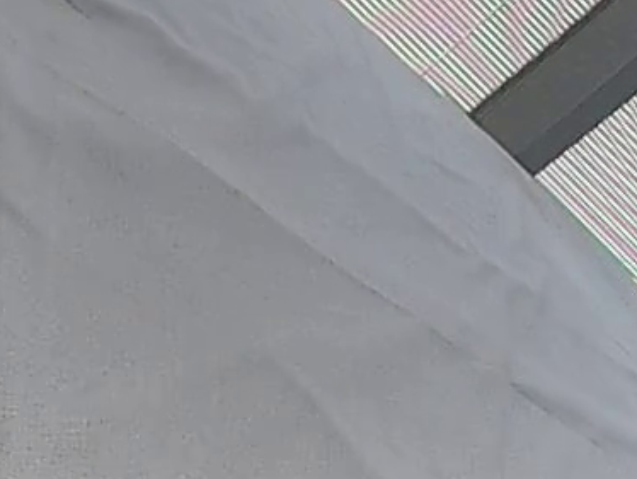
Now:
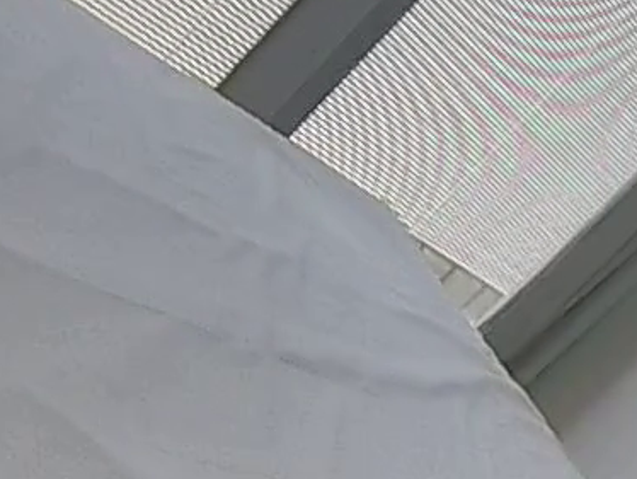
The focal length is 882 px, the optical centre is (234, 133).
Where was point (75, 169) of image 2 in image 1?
[336, 157]
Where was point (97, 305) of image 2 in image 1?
[348, 292]
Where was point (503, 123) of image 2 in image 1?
out of view
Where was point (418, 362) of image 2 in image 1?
out of view
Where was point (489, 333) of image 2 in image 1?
out of view
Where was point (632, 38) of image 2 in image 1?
out of view
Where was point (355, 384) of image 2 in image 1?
[583, 431]
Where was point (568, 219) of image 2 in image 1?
out of view
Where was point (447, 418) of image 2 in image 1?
out of view
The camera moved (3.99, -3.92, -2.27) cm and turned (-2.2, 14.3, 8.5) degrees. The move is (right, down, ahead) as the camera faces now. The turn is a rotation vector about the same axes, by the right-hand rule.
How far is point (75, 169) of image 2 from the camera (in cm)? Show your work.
Match in image 1: (336, 157)
Lens distortion: small
Corrected for the turn = (336, 157) rotated by (2.2, -14.3, -8.5) degrees = (115, 124)
Shift in y = 124 - 169 = -45 px
Pixels from centre = 124 - 133 = -9 px
Depth = (focal length × move down - pixels from centre × move ahead) / shift = (882 × (-3.92) - (-9) × (-2.27)) / (-45) = (-3457.44 - 20.43) / (-45) = -3477.87 / (-45) = 77.3 cm
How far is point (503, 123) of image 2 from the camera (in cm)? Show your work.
Match in image 1: out of view, so can't triangulate
Depth ≈ 182.0 cm
